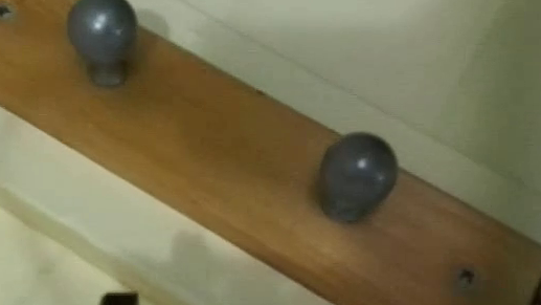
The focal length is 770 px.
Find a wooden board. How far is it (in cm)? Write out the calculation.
Pixel: (186, 131)
Endpoints: (127, 179), (197, 57)
Apparent size = √((197 − 127)² + (179 − 57)²) = 141 px
True size ≈ 4.4 cm
Distance from the camera = focal length × true size / apparent size = 770 × 4.4 / 141 = 24.0 cm
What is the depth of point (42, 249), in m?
0.251
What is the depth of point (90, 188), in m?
0.237
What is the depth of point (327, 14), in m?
0.295
